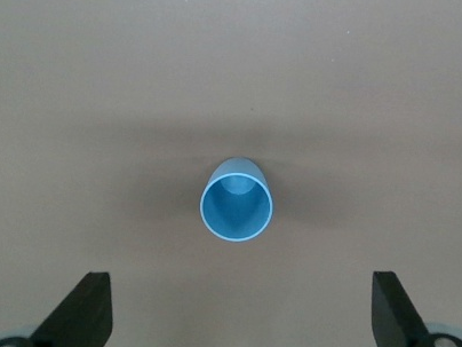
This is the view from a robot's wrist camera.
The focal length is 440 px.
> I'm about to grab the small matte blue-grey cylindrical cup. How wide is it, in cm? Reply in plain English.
8.3 cm wide.
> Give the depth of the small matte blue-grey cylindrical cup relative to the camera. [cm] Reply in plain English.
Its depth is about 57.3 cm.
